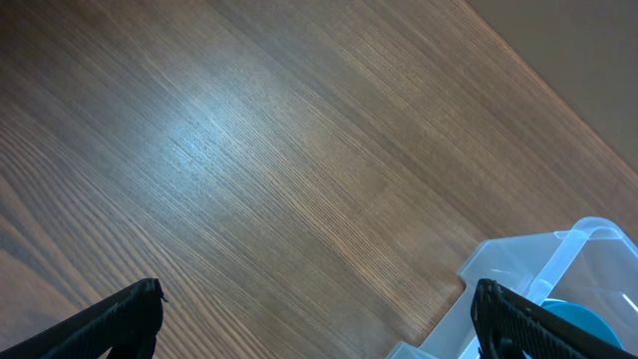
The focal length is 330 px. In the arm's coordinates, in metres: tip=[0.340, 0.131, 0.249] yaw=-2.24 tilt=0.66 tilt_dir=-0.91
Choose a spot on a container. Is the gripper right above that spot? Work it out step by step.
Container: at (563, 269)
Going straight down, the gripper lands at: (273, 254)
Gap right in the picture ~ 0.224 m
Gap up in the picture ~ -0.005 m
Picture right, in the arm's axes = (cos(yaw), sin(yaw)) = (cos(-2.24), sin(-2.24)) = (-0.620, -0.784)
Picture up, in the arm's axes = (-sin(yaw), cos(yaw)) = (0.784, -0.620)
Move = gap right * picture right + gap up * picture up = 0.224 * (-0.620, -0.784) + (-0.005) * (0.784, -0.620) = (-0.143, -0.173) m
New position = tip + move = (0.340, 0.131) + (-0.143, -0.173) = (0.197, -0.042) m
Distance to move = sqrt((-0.143)**2 + (-0.173)**2) = 0.224 m
Lined up (within 0.02 m)? 0.224 >= 0.02, so no
